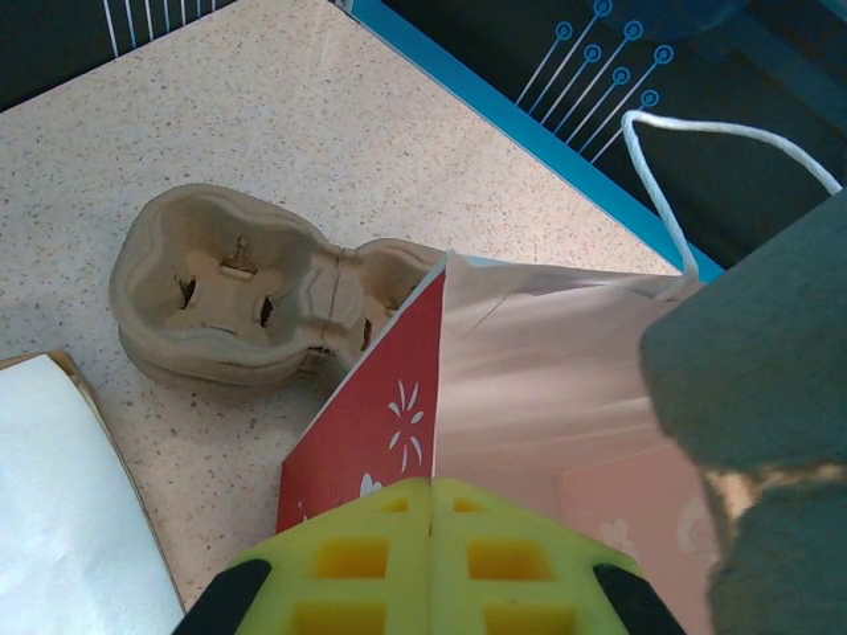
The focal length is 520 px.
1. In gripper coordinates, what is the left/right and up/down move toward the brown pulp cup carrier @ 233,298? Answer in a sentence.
It's 12 centimeters to the left and 6 centimeters down in the gripper's frame.
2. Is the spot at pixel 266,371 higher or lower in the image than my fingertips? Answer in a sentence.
The spot at pixel 266,371 is higher in the image.
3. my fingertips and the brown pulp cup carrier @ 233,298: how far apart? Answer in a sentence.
I'd put it at 25 centimeters.
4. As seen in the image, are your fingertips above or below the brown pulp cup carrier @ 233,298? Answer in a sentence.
In the image, the fingertips are below the brown pulp cup carrier @ 233,298.
